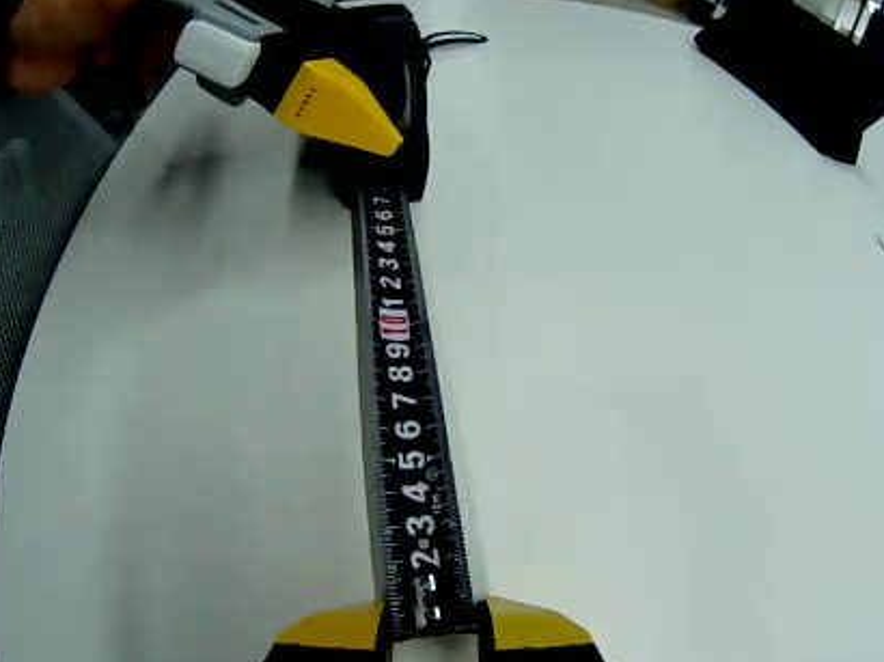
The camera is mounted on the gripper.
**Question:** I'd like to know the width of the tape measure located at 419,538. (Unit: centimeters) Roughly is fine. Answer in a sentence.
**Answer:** In reality, the tape measure located at 419,538 is 2 cm wide.

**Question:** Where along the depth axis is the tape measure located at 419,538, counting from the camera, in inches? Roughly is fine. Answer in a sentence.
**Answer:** In camera coordinates, the tape measure located at 419,538 has a depth of 5 in.

